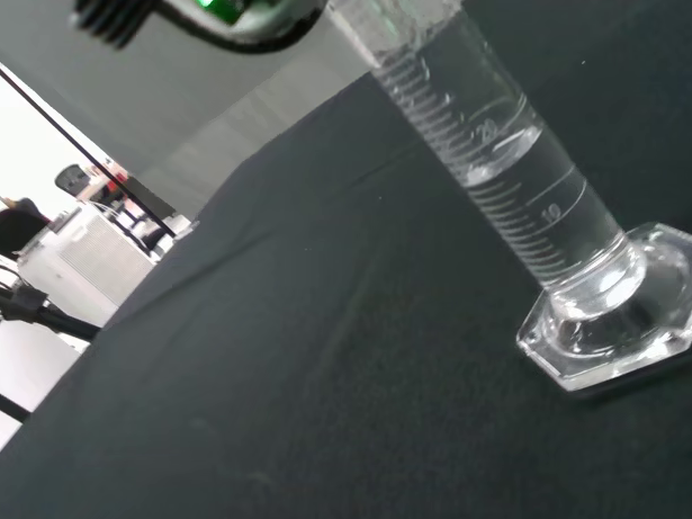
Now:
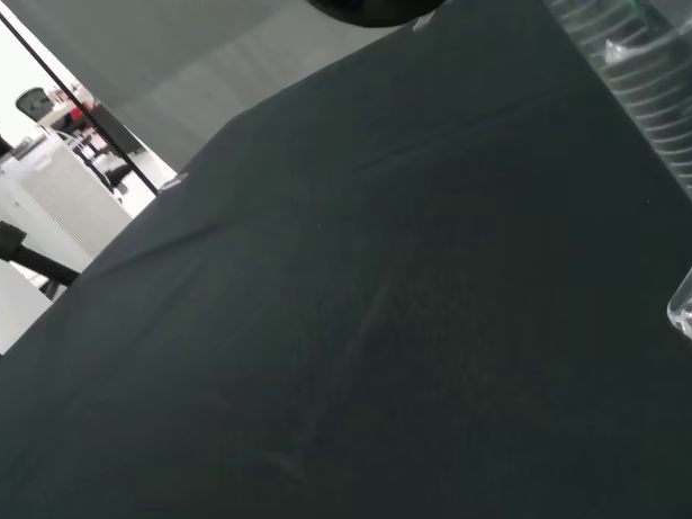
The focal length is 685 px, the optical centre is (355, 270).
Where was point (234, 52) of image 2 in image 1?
[249, 107]
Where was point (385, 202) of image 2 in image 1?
[367, 216]
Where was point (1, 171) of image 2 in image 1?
[41, 245]
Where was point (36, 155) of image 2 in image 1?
[72, 227]
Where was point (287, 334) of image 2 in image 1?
[275, 351]
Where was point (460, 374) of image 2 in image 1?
[423, 362]
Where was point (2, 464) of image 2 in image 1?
[25, 510]
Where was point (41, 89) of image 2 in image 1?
[77, 165]
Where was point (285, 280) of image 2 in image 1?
[276, 303]
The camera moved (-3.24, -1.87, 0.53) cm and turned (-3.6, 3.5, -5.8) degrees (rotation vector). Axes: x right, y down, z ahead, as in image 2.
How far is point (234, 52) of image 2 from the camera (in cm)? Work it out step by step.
Match in image 1: (249, 107)
Lens distortion: small
With the camera's turn undone = (249, 107) rotated by (3.6, -3.5, 5.8) degrees = (223, 46)
Parallax in x = 223 − 234 = -11 px
Pixels from centre = 223 − 355 = -132 px
Depth = (focal length × move right − pixels from centre × move ahead) / parallax = (685 × (-3.24) − (-132) × 0.53) / (-11) = (-2219.4 − (-69.96)) / (-11) = -2149.44 / (-11) = 195.4 cm
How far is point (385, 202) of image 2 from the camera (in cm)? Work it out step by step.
Match in image 1: (367, 216)
Lens distortion: small
With the camera's turn undone = (367, 216) rotated by (3.6, -3.5, 5.8) degrees = (333, 172)
Parallax in x = 333 − 385 = -52 px
Pixels from centre = 333 − 355 = -22 px
Depth = (focal length × move right − pixels from centre × move ahead) / parallax = (685 × (-3.24) − (-22) × 0.53) / (-52) = (-2219.4 − (-11.66)) / (-52) = -2207.74 / (-52) = 42.5 cm
